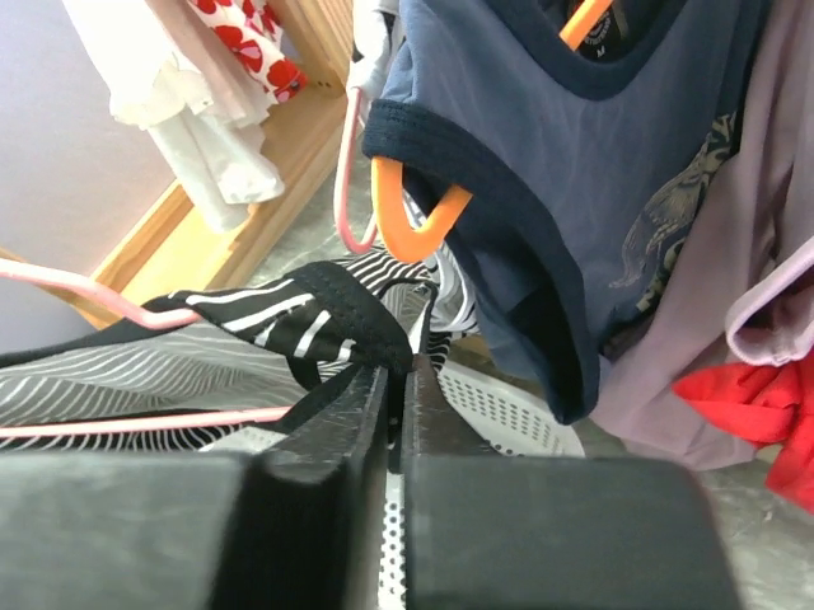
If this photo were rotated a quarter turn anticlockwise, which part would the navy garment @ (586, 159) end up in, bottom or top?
top
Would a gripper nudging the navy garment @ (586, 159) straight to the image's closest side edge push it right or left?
right
